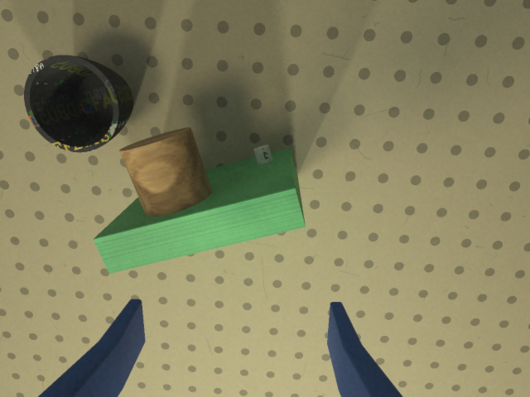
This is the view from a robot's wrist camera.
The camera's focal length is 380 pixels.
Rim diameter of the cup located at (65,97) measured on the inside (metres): 0.06
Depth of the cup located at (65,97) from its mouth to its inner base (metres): 0.05
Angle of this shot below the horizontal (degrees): 70
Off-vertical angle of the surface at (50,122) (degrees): 6
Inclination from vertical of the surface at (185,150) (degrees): 32
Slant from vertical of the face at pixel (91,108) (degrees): 90
